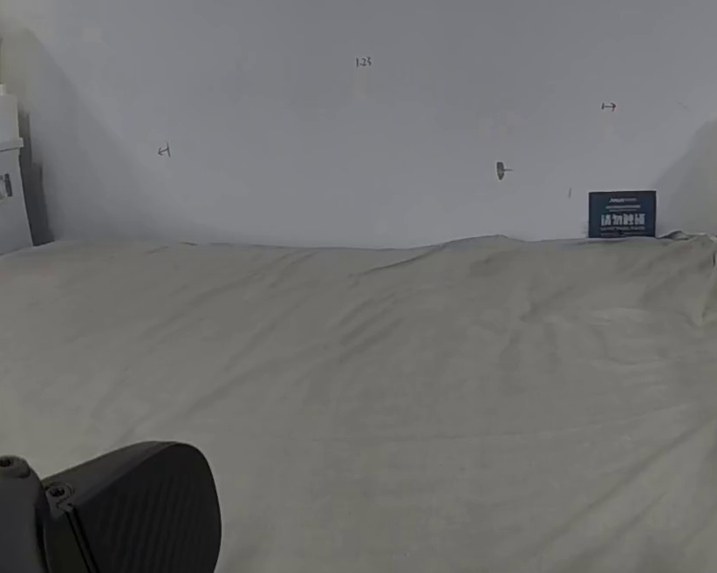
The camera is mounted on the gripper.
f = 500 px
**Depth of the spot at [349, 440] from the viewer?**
21.3 inches from the camera.

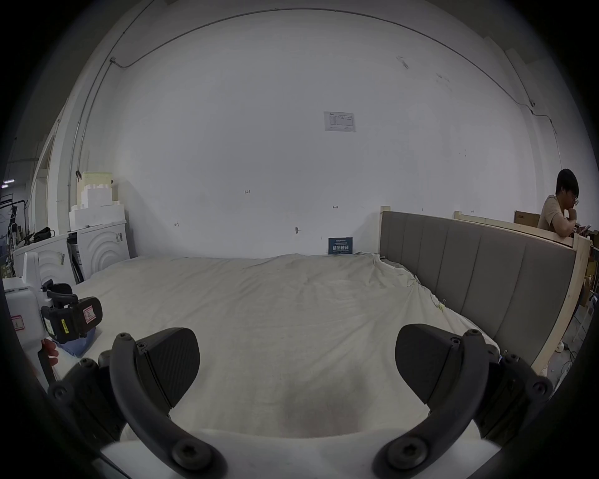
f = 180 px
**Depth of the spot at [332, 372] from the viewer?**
12.6 inches from the camera.

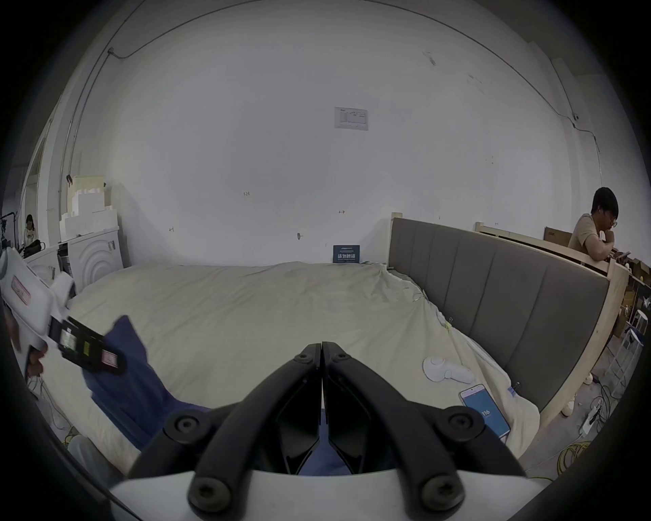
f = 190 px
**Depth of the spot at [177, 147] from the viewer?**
38.0 inches from the camera.

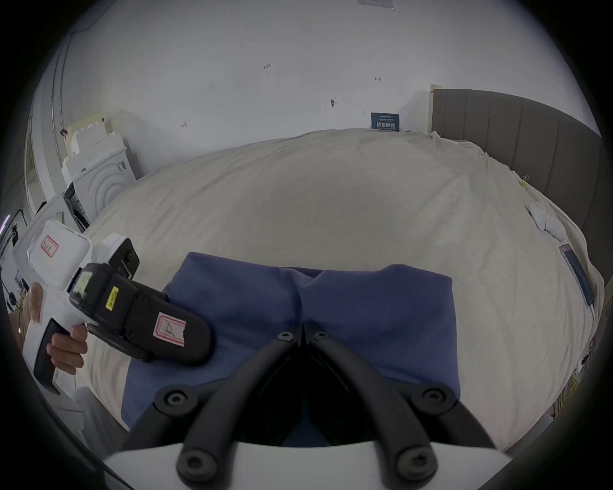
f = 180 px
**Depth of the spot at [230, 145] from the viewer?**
38.9 inches from the camera.

